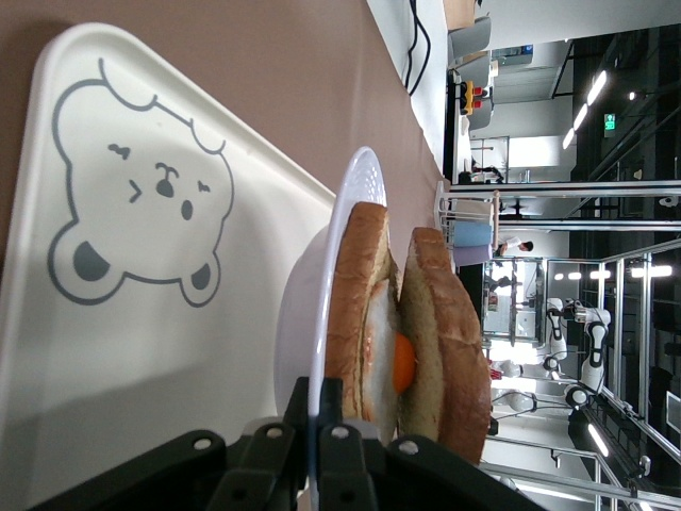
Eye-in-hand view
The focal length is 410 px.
Input: Say how far the egg yolk at pixel column 402, row 363 is from the surface at column 140, row 169. Measure in inches. No need to be exact. Tell me briefly.
Output: It's about 6 in.
Input: At what distance from the camera does the surface at column 173, row 164 appear? Measure in inches. No need to be exact. Tell me briefly.
Output: It's about 8 in away.
Input: does the surface at column 140, row 169 sit closer to the lens than the surface at column 436, row 260 does
Output: yes
Input: camera to the egg yolk at pixel column 402, row 363 distance pls
Measure in inches. No need to be exact. Tell me briefly.
Output: Looks like 8 in.
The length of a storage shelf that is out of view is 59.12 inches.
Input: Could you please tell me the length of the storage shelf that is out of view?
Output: The storage shelf is 59.12 inches long.
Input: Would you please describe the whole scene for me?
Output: A black gripper is at the edge of a white plate holding a sandwich with an egg in it, next to a cream tray with a cartoon bear drawn on it. They are on a brown surface. In the background are white robot arms, metal framing, bright ceiling lights and some chairs, and the view is turned on its side.
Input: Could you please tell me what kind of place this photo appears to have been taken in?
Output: A robotics lab or workshop
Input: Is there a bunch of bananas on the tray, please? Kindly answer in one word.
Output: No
